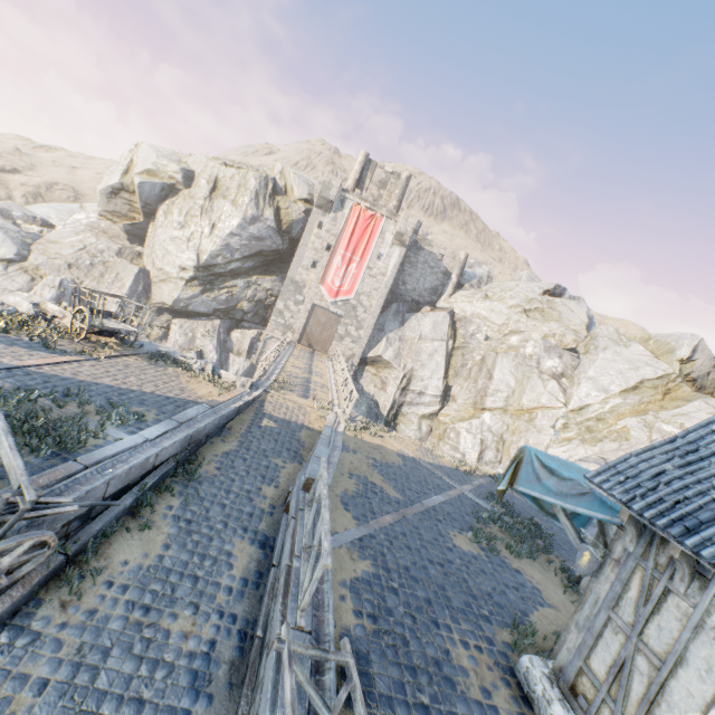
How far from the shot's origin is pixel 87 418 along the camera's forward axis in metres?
7.43

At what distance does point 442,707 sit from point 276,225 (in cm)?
3345

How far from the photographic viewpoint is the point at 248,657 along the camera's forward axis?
6.16m

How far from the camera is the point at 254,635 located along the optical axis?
21.3 feet

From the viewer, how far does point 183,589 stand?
22.1 feet

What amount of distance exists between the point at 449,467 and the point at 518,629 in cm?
868

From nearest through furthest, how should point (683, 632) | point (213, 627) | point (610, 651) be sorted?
point (683, 632) → point (610, 651) → point (213, 627)

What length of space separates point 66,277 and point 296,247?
18.6 meters

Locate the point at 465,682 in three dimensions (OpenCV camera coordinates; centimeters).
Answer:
(162, 488, 538)

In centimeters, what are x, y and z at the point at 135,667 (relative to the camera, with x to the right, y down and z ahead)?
(-337, 471, 543)

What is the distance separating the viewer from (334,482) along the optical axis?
9.89 meters

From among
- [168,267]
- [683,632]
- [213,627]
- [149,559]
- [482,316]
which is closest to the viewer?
[683,632]

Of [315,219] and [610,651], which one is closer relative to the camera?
[610,651]

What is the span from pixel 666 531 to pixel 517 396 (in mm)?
24616

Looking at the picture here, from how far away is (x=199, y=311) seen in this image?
31484 mm

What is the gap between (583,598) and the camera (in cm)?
627

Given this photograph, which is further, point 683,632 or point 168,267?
point 168,267

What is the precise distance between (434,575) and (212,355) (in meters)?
27.4

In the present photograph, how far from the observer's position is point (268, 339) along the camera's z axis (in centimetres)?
3278

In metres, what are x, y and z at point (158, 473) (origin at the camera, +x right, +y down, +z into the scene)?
(-4.77, 2.76, 8.55)

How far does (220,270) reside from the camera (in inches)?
1233

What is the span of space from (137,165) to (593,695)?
142 ft

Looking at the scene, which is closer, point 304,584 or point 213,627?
point 304,584
